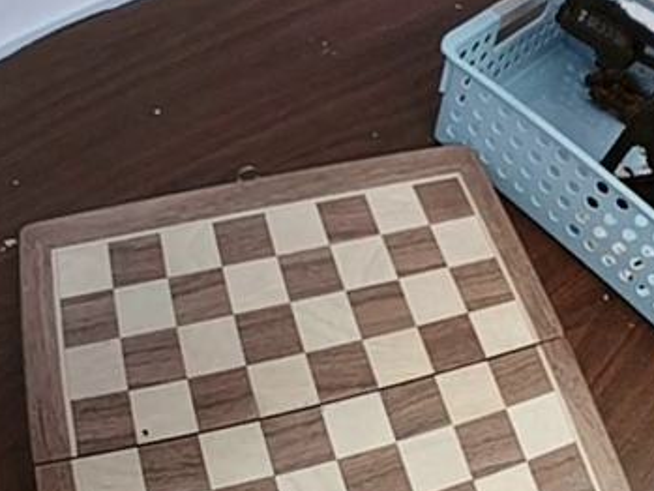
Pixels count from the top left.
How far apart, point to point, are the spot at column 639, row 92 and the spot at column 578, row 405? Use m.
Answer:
0.292
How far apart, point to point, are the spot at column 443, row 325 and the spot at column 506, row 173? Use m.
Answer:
0.121
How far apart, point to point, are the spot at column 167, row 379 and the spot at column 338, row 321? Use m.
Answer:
0.093
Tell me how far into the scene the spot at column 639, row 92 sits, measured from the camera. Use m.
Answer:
0.470
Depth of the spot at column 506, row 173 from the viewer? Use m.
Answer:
0.395
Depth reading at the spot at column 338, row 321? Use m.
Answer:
0.330
